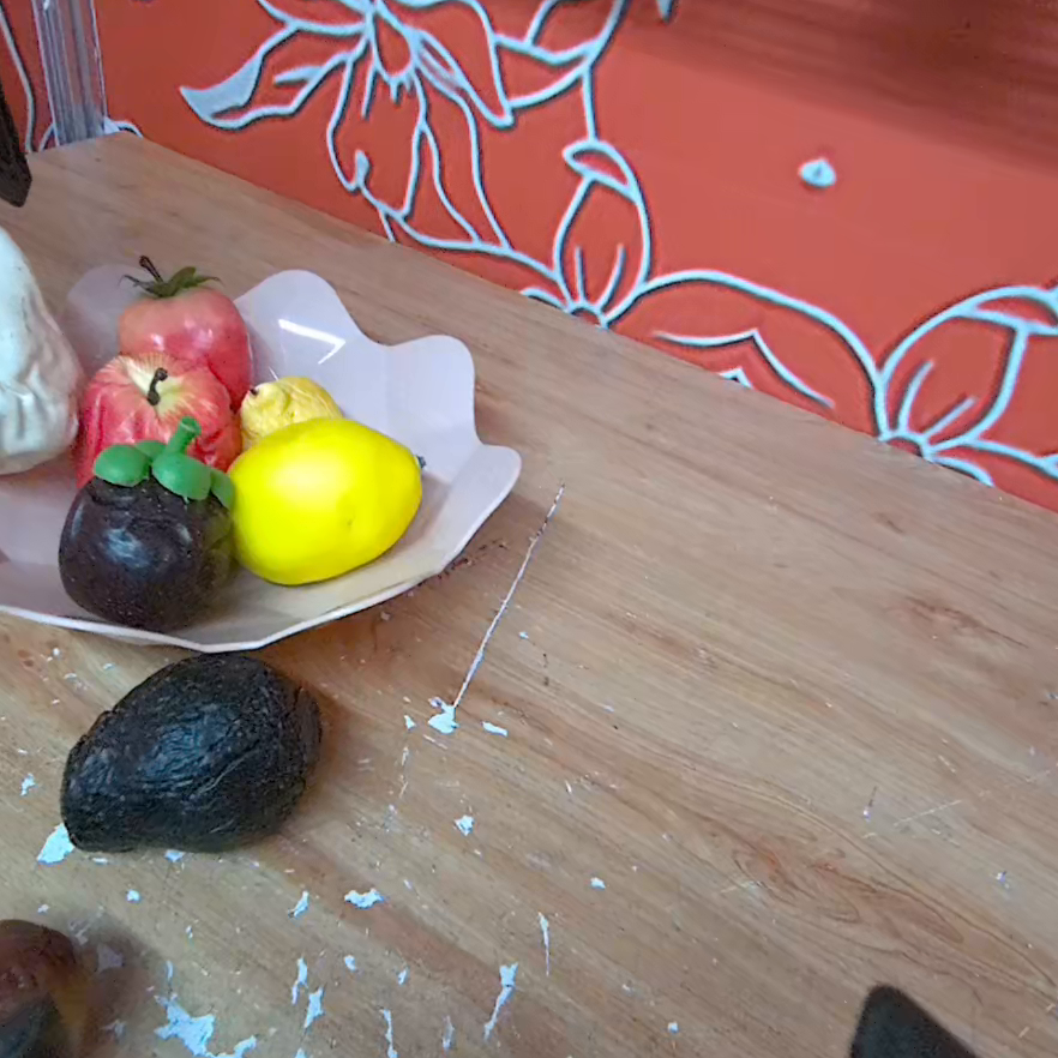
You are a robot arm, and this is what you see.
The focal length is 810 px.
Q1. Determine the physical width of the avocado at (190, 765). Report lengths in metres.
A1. Around 0.076m

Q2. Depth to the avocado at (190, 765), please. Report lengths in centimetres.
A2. Around 24.2cm

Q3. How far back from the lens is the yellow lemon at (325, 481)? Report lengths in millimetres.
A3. Around 317mm

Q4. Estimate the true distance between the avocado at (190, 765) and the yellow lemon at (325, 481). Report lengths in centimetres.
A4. Around 11.8cm

